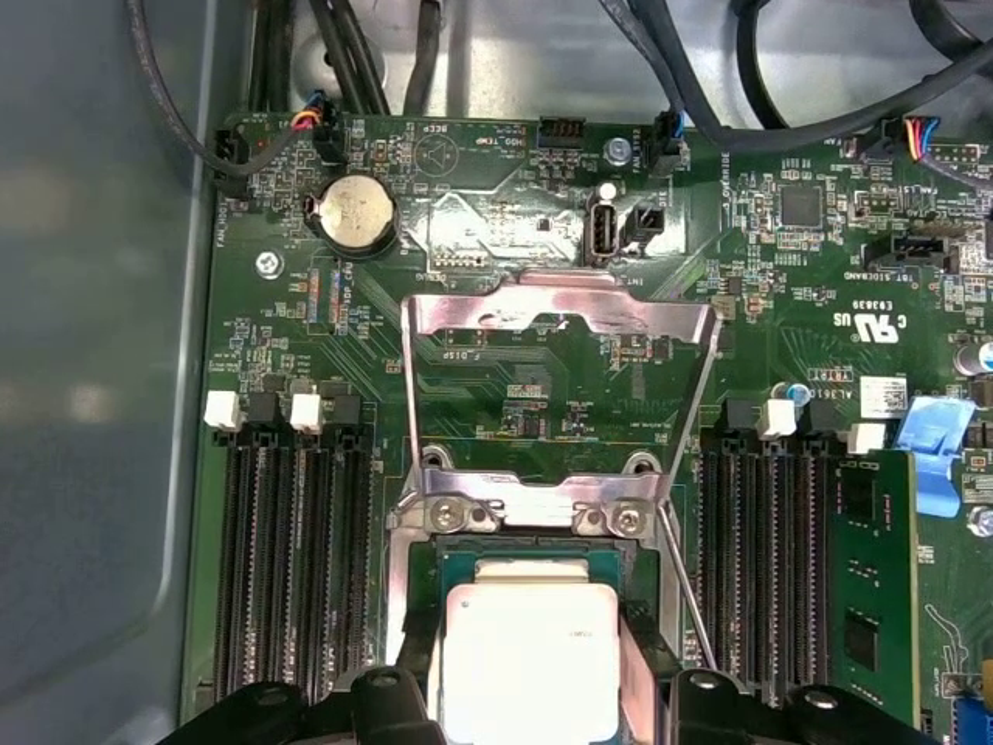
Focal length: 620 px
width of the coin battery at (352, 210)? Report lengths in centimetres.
roughly 2.1 cm
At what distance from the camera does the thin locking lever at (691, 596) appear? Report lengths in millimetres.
The camera is 158 mm from the thin locking lever at (691, 596).
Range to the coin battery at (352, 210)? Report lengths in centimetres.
16.3 cm, roughly.
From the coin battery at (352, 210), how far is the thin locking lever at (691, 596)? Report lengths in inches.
Estimated: 5.3 in.
